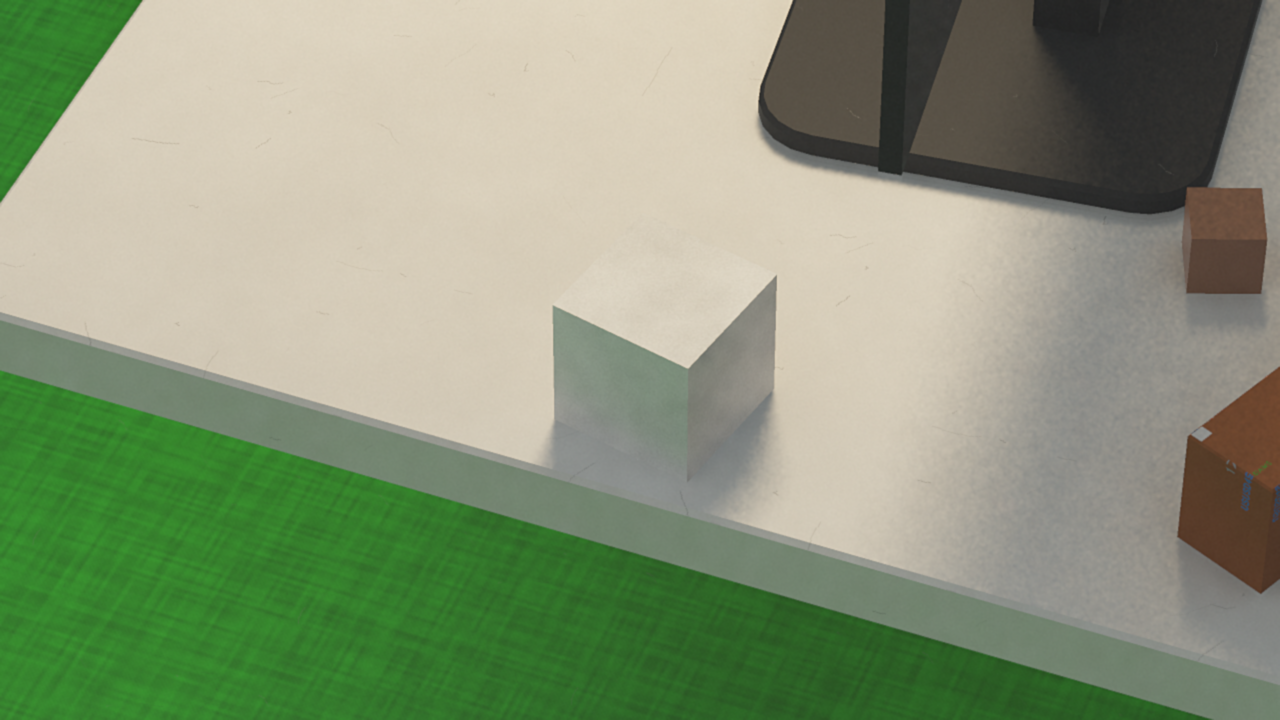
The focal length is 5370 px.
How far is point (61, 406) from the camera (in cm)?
314.2
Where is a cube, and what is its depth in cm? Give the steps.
Location: (1224, 240)
Endpoints: (1224, 188), (1224, 293)
Apparent size = 293 - 188 = 105 px
Actual size ≈ 3.7 cm
Distance from the camera = focal length × actual size / apparent size = 5370 × 3.7 / 105 = 189.2 cm
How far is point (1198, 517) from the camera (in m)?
1.817
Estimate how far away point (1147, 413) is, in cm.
187.5
